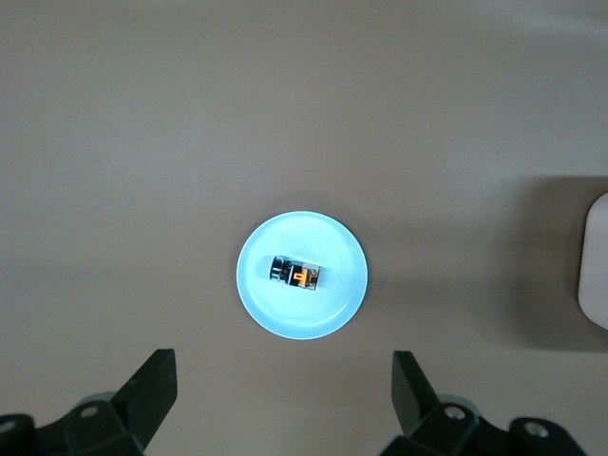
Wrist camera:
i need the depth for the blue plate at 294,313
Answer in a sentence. The depth of the blue plate at 294,313 is 54.5 cm.
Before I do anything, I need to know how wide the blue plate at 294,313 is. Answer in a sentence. Side to side, the width of the blue plate at 294,313 is about 18.6 cm.
